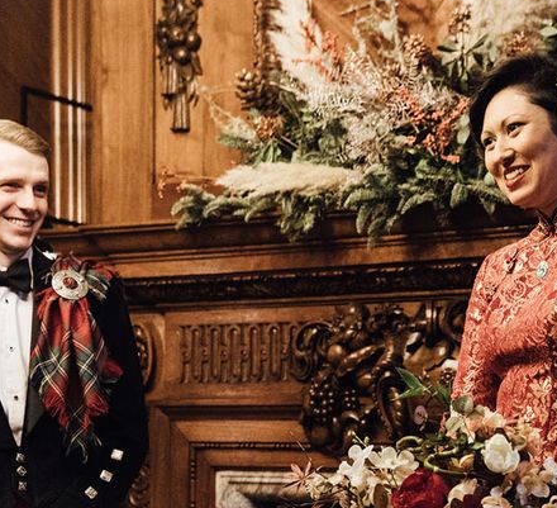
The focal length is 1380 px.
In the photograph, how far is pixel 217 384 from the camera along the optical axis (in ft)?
13.3

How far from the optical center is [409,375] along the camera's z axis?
2.35m

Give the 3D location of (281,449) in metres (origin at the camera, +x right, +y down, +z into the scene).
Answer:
(0.01, 0.55, 3.93)

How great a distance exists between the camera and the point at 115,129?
4402 millimetres

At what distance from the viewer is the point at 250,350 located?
13.2 ft

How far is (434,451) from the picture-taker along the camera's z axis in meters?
2.24

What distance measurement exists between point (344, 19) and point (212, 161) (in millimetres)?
599

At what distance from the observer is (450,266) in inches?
142

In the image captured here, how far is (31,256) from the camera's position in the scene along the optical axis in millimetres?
3176

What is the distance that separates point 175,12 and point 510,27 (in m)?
1.24

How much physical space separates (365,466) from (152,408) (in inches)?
76.1

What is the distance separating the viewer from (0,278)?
311 cm

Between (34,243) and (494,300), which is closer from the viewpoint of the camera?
(494,300)

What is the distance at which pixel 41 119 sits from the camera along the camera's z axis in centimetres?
470

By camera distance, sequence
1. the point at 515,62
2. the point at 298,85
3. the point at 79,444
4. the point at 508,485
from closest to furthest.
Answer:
the point at 508,485, the point at 515,62, the point at 79,444, the point at 298,85

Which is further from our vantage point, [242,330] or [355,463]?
[242,330]

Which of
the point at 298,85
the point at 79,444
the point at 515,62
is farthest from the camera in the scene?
the point at 298,85

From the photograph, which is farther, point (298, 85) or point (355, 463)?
point (298, 85)

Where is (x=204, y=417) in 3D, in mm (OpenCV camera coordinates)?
(-217, 480, 4083)

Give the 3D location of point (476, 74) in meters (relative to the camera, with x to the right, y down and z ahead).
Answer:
(0.51, -0.46, 3.52)

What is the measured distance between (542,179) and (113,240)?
195 centimetres

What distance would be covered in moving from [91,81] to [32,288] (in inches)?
61.1

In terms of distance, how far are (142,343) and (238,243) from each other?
1.57ft
